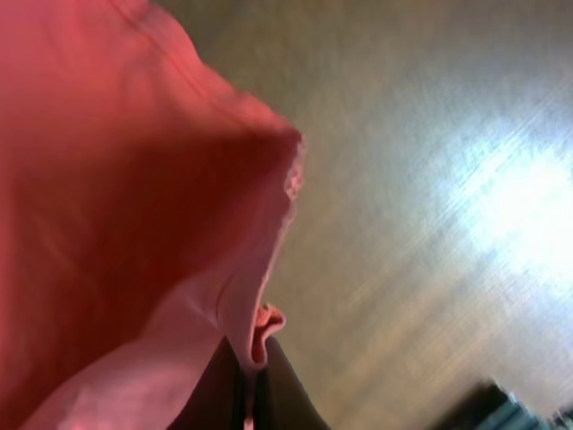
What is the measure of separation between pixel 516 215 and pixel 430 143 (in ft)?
0.27

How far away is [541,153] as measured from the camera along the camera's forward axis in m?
0.28

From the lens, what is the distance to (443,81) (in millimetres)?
259

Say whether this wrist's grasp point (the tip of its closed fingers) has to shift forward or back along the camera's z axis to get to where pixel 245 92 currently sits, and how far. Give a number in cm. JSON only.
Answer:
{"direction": "forward", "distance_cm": 15.3}

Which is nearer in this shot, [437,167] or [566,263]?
[437,167]

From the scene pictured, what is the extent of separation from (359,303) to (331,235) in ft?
0.19

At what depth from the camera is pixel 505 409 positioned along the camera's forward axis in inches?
12.18

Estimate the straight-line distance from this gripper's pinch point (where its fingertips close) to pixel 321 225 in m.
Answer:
0.19

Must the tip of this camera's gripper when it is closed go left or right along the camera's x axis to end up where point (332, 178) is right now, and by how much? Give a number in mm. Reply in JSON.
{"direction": "right", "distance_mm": 40}

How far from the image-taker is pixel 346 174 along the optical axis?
268 millimetres

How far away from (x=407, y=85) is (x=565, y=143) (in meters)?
0.12

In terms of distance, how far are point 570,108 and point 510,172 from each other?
53mm

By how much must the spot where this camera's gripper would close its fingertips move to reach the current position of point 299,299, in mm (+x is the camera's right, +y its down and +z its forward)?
(18, 27, 193)

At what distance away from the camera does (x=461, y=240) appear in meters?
0.29

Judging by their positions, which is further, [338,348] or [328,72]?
[338,348]

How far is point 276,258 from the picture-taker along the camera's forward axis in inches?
10.80

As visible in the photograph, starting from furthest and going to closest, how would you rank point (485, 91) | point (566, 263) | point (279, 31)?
point (566, 263) → point (485, 91) → point (279, 31)

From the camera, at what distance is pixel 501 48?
0.844ft

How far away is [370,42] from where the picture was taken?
249mm

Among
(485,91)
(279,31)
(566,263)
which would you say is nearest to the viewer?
(279,31)

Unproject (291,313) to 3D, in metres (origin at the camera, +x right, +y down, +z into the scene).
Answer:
(0.003, 0.073, 0.290)

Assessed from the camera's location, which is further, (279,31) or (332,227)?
(332,227)

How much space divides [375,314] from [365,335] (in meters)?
0.02

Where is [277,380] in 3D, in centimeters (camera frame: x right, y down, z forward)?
(-0.2, 2.9, 6.9)

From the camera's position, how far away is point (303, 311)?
290 mm

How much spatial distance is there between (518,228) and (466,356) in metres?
0.10

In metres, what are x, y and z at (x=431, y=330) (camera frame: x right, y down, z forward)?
(0.108, 0.087, 0.302)
